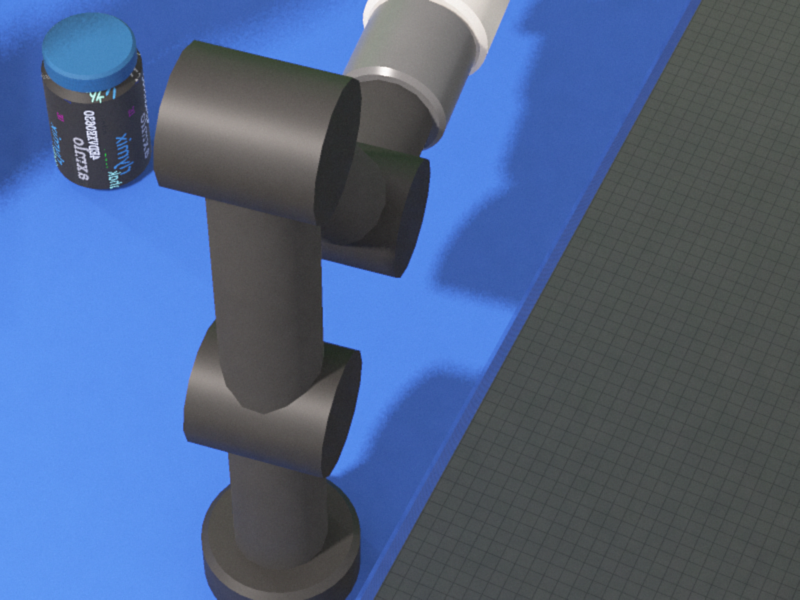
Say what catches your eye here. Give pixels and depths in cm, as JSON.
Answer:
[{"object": "jar", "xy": [96, 100], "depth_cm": 137.1}]

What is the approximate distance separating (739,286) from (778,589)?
0.358 m

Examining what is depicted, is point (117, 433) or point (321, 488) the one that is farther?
point (117, 433)

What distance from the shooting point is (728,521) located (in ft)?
7.065

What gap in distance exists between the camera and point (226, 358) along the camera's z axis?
1.095m

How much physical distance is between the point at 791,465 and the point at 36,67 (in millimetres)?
978

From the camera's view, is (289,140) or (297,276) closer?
(289,140)

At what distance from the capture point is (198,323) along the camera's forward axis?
1.377 meters

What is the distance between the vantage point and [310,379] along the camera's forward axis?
1.107 metres

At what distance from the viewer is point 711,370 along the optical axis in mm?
2262

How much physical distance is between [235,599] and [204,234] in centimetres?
27.8

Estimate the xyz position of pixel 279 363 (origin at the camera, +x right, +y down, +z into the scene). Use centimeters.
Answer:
(-5.7, 3.0, 108.2)

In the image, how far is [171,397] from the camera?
1342 millimetres

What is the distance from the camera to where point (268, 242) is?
100.9 cm

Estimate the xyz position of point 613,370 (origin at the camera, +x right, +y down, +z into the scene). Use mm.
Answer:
(213, 70, 2261)

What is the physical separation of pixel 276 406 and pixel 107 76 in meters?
0.332

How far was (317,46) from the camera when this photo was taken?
1.521m

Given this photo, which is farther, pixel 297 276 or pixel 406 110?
pixel 406 110
